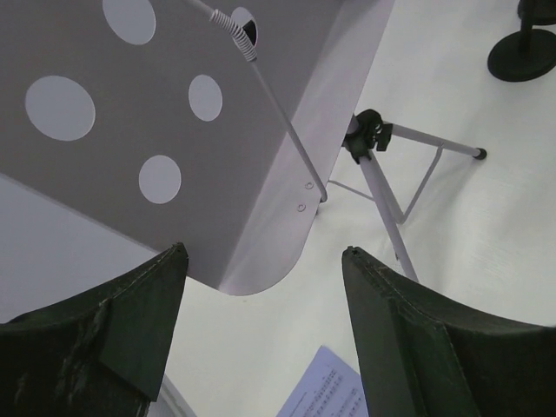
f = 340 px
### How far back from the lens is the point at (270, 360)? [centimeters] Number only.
62

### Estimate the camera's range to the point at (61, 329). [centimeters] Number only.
6

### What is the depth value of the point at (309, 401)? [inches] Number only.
22

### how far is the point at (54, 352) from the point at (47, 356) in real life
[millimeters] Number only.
2

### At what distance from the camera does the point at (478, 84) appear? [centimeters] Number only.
64

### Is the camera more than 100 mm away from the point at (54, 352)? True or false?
false

